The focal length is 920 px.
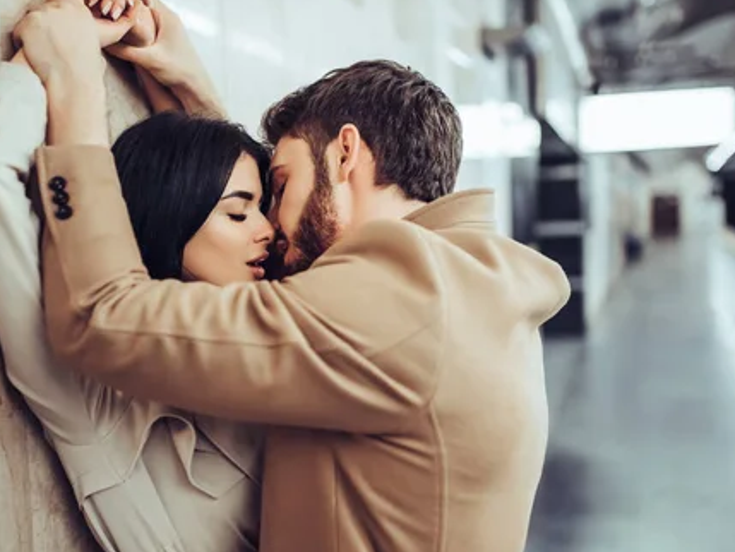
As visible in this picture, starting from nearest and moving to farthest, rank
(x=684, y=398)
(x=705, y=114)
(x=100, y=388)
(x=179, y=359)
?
(x=179, y=359) < (x=100, y=388) < (x=684, y=398) < (x=705, y=114)

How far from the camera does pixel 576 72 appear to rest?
1193cm

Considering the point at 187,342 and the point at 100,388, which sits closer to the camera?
the point at 187,342

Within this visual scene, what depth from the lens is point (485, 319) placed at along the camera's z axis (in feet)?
4.07

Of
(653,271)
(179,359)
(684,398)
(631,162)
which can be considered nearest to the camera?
(179,359)

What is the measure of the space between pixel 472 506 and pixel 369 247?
39 cm

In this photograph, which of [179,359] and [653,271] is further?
[653,271]

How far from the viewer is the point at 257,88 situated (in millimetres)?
2239

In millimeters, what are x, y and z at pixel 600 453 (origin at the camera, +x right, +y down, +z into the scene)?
(1345, 1026, 5360)

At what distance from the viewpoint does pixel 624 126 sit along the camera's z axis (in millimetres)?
13820

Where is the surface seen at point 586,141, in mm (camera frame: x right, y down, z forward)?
(3110, -1910, 13248)

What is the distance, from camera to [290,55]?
244cm

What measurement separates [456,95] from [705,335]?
719cm

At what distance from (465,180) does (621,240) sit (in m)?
18.2

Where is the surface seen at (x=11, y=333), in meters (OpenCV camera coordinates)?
(-0.47, 0.08, 1.19)

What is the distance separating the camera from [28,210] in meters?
1.18

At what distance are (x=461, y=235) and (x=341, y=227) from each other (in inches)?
10.8

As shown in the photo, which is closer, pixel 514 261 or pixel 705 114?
pixel 514 261

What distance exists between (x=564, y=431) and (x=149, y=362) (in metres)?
5.16

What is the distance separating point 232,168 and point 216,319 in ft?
1.27

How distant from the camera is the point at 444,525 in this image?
1.26 metres

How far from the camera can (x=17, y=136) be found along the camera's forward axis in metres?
1.16

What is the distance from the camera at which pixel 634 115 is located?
13766 mm
